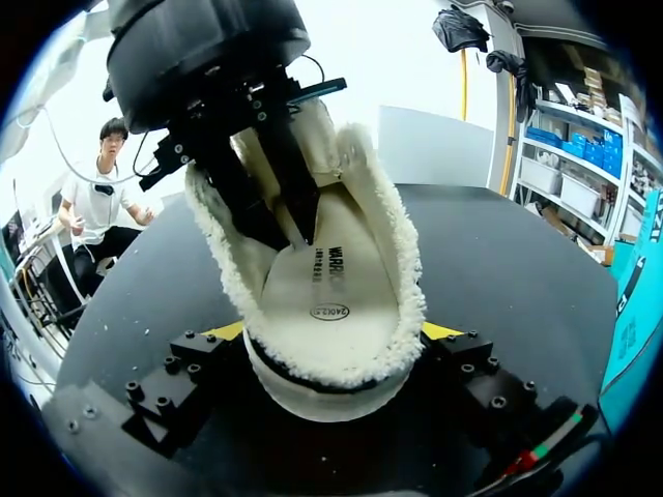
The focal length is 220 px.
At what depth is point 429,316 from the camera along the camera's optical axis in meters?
0.120

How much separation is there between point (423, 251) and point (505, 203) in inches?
11.76

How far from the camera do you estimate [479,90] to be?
1.319 metres

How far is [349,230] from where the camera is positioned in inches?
5.79

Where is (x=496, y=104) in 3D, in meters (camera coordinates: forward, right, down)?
(1.285, 1.531, -1.358)

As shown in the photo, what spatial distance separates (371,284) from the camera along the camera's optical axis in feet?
0.366

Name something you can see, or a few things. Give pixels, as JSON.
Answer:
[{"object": "shoe", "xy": [337, 374]}]

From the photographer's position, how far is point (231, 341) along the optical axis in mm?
77

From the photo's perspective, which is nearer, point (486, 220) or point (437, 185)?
point (486, 220)

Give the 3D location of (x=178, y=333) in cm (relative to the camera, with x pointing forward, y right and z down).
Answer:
(10.0, -9.7, 5.4)

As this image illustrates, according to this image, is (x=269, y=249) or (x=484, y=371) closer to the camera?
(x=484, y=371)

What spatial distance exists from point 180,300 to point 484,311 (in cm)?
21.3

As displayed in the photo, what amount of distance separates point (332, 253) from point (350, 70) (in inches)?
61.24

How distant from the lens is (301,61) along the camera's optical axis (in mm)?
1030

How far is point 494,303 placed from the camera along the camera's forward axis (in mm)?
122

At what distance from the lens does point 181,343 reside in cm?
6.1

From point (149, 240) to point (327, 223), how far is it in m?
0.239

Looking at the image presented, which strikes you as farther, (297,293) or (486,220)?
(486,220)
